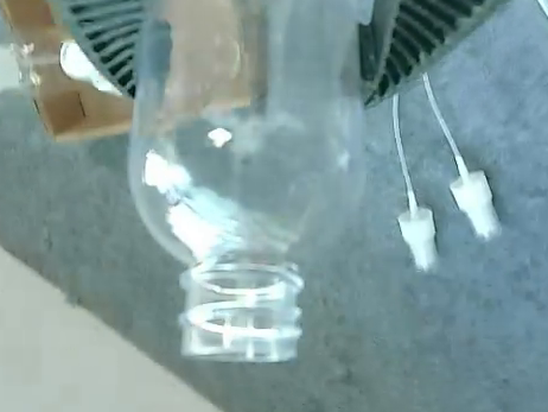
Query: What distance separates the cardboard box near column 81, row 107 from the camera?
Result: 0.405 m
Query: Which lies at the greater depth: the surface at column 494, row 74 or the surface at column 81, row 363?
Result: The surface at column 81, row 363
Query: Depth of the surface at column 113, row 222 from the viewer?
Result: 0.442 m
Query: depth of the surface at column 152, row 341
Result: 0.479 m
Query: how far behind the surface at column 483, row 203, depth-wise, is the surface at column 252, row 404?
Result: 0.136 m
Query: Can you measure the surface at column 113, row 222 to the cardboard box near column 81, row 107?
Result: 0.096 m
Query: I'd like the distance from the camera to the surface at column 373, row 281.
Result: 0.402 m
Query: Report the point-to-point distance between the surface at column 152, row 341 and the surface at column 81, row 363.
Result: 0.060 m
